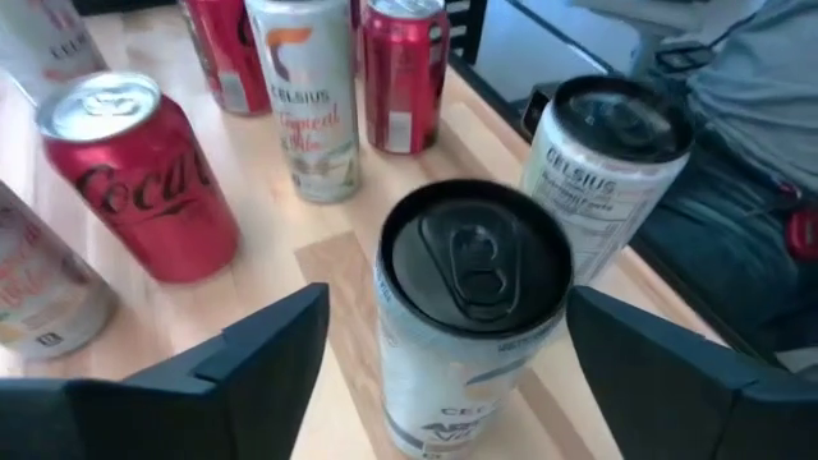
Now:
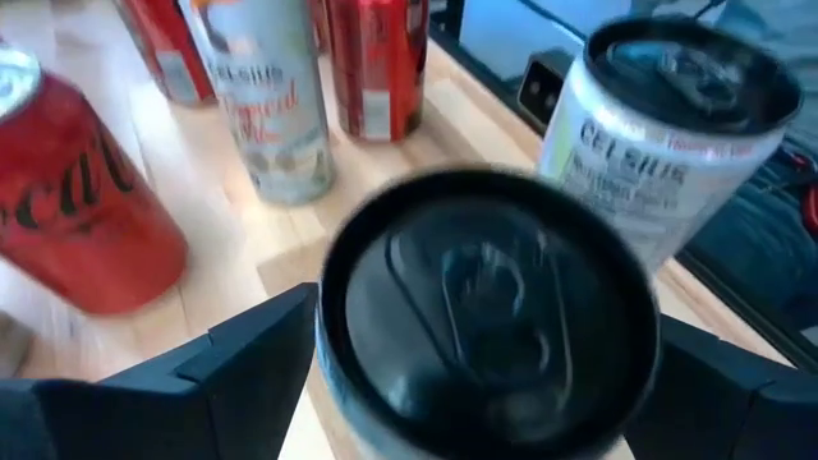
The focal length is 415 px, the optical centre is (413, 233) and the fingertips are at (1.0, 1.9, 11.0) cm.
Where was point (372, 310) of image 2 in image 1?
[407, 260]
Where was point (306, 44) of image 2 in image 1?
[348, 75]
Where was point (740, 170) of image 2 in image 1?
[653, 186]
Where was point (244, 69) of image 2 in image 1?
[300, 93]
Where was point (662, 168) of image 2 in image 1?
[598, 182]
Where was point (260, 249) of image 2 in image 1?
[297, 238]
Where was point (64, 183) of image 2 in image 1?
[167, 176]
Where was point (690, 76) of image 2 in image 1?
[624, 119]
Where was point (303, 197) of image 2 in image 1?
[334, 197]
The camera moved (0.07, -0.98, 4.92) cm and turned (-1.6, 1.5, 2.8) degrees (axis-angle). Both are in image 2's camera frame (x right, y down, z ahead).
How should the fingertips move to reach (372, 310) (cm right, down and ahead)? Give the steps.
Match in image 1: (407, 260)
Lens distortion: small
Without the rotation = (407, 260) rotated by (1.6, -1.5, -2.8) degrees = (397, 249)
Disparity in y = 249 - 310 = -61 px
Pixels from centre = 249 - 233 = 16 px
Depth = (focal length * move down - pixels from centre * move ahead) / disparity = (415 * (-0.98) - 16 * 4.92) / (-61) = (-406.7 - 78.72) / (-61) = -485.42 / (-61) = 8.0 cm
Right of the camera = (x - centre x) * depth / focal length = (372 - 413) * 8.0 / 415 = -0.8 cm
Down from the camera = (y - centre y) * depth / focal length = (310 - 233) * 8.0 / 415 = 1.5 cm
Offset = (right, down, depth) - fingertips = (-0.8, 1.5, 8.0) - (1.0, 1.9, 11.0) = (-1.8, -0.4, -3.0) cm
Between the fingers? maybe
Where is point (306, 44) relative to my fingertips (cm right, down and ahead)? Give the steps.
Match in image 1: (348, 75)
Lens distortion: small
Without the rotation = (348, 75) rotated by (1.6, -1.5, -2.8) degrees = (328, 65)
Disparity in x = 328 - 306 = 22 px
Pixels from centre = 328 - 413 = -85 px
Depth = (focal length * move right - pixels from centre * move ahead) / disparity = (415 * 0.07 - (-85) * 4.92) / 22 = (29.05 - (-418.2)) / 22 = 447.25 / 22 = 20.3 cm
Right of the camera = (x - centre x) * depth / focal length = (306 - 413) * 20.3 / 415 = -5.2 cm
Down from the camera = (y - centre y) * depth / focal length = (44 - 233) * 20.3 / 415 = -9.2 cm
Offset = (right, down, depth) - fingertips = (-5.2, -9.2, 20.3) - (1.0, 1.9, 11.0) = (-6.2, -11.1, 9.3) cm
Between the fingers? no
